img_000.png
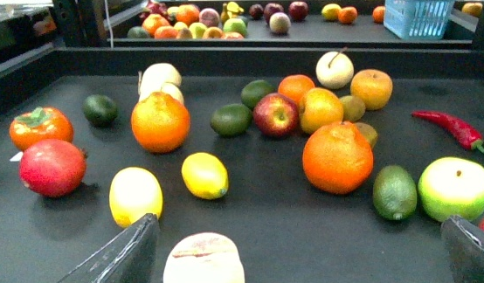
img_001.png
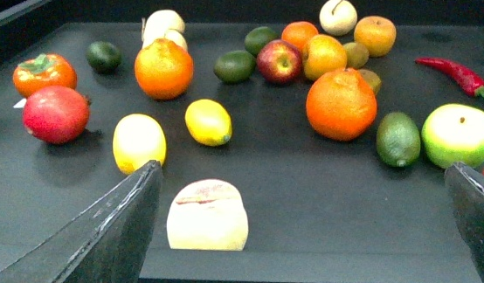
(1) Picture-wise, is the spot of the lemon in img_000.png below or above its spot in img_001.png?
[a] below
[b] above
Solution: [a] below
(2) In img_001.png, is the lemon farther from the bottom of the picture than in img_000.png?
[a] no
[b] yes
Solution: [b] yes
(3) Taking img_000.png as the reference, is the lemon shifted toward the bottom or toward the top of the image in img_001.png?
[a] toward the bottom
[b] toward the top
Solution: [b] toward the top
